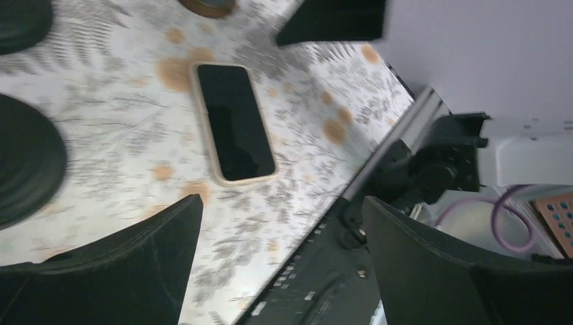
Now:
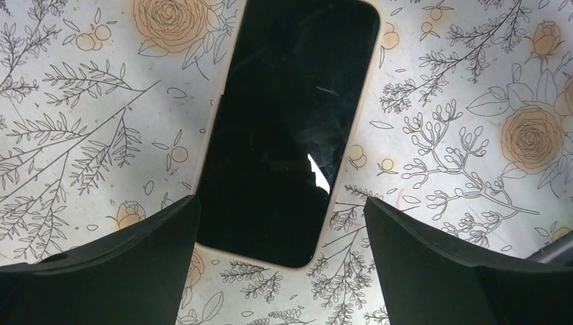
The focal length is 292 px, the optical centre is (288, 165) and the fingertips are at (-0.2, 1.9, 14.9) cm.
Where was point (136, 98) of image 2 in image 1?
[164, 110]
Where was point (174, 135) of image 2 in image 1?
[185, 127]
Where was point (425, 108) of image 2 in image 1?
[292, 119]
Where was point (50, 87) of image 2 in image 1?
[113, 102]
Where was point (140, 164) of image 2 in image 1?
[168, 141]
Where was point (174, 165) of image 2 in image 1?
[187, 142]
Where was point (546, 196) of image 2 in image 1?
[347, 154]
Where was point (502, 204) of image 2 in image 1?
[333, 157]
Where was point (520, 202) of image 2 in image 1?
[339, 156]
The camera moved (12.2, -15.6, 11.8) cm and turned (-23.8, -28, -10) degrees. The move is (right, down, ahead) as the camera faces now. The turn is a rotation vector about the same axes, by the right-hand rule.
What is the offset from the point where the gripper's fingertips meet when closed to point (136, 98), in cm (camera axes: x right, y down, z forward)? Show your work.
Same point in image 1: (164, 110)
Lens distortion: small
With the camera's turn undone = (164, 110) rotated by (23.8, 28, 10) degrees = (331, -38)
Disparity in x = 331 − 136 = 195 px
Pixels from centre = 331 − 288 = 43 px
Depth = (focal length × move right − pixels from centre × move ahead) / disparity = (292 × 12.2 − 43 × 11.8) / 195 = (3562.4 − 507.4) / 195 = 3055 / 195 = 15.7 cm
Right of the camera = (x − centre x) × depth / focal length = (136 − 288) × 15.7 / 292 = -8.2 cm
Down from the camera = (y − centre y) × depth / focal length = (98 − 165) × 15.7 / 292 = -3.6 cm
From the fingertips = (right, down, depth) − fingertips = (-8.2, -3.6, 15.7) − (-0.2, 1.9, 14.9) = (-8.0, -5.5, 0.8) cm
Between the fingers? no
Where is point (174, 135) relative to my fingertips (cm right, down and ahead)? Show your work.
Same point in image 1: (185, 127)
Lens distortion: small
With the camera's turn undone = (185, 127) rotated by (23.8, 28, 10) degrees = (350, -16)
Disparity in x = 350 − 174 = 176 px
Pixels from centre = 350 − 288 = 62 px
Depth = (focal length × move right − pixels from centre × move ahead) / disparity = (292 × 12.2 − 62 × 11.8) / 176 = (3562.4 − 731.6) / 176 = 2830.8 / 176 = 16.1 cm
Right of the camera = (x − centre x) × depth / focal length = (174 − 288) × 16.1 / 292 = -6.3 cm
Down from the camera = (y − centre y) × depth / focal length = (135 − 165) × 16.1 / 292 = -1.7 cm
From the fingertips = (right, down, depth) − fingertips = (-6.3, -1.7, 16.1) − (-0.2, 1.9, 14.9) = (-6.1, -3.6, 1.2) cm
Between the fingers? no
